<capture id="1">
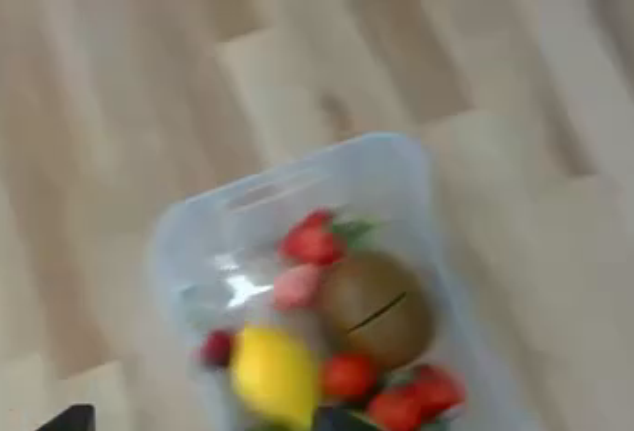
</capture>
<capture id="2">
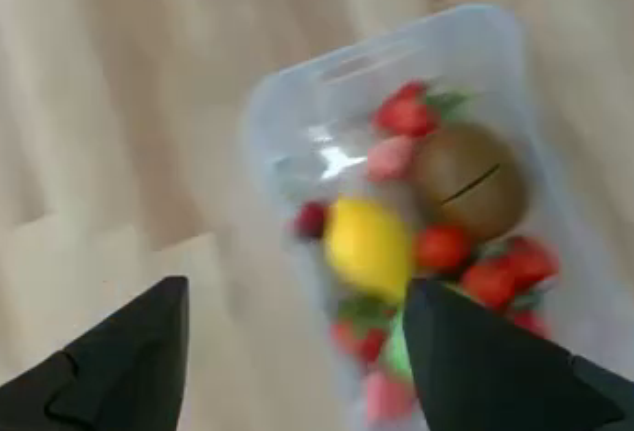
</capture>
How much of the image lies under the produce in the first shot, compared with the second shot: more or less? less
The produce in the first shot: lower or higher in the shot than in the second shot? lower
